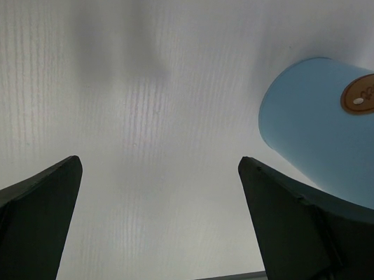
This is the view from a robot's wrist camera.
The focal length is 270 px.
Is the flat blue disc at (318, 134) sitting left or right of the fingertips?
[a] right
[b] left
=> a
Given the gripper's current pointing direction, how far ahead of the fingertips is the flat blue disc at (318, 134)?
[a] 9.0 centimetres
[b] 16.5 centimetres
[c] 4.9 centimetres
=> c
